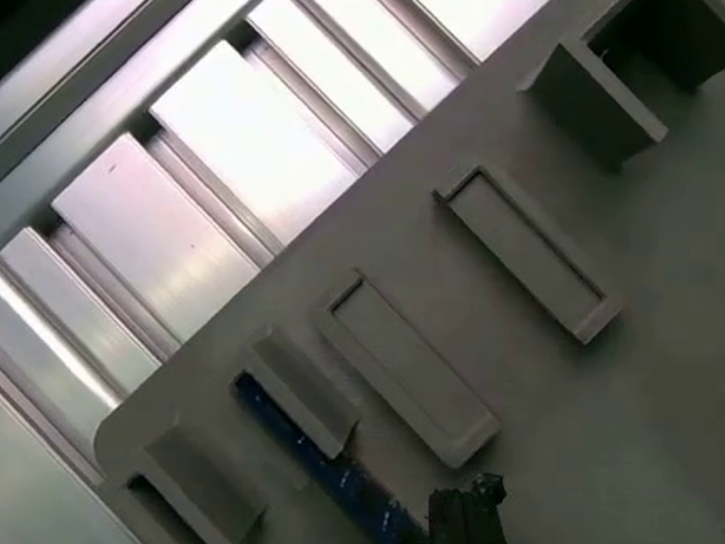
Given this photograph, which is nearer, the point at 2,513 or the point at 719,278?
the point at 719,278

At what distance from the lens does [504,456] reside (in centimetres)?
18.5

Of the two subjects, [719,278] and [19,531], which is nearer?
[719,278]

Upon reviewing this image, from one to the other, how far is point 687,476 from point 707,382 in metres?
0.027

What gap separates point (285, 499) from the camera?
7.49 inches

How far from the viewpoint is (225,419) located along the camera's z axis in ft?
0.627

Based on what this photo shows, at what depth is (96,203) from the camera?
0.200 metres

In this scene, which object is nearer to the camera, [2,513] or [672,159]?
[672,159]

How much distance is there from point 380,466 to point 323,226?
0.069m

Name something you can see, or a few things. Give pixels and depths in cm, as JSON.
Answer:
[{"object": "holder plate", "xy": [690, 251], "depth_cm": 18.0}]

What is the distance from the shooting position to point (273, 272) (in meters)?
0.190

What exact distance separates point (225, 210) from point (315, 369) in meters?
0.054

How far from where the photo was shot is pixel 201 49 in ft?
0.650

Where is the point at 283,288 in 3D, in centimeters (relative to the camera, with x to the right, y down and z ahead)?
(-2.2, 0.5, 19.0)

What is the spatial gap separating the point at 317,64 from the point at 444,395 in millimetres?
103

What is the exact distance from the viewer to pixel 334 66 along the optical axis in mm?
195

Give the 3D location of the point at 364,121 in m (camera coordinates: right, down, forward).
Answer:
(0.001, -0.044, 0.194)

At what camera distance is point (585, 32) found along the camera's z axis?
146 mm
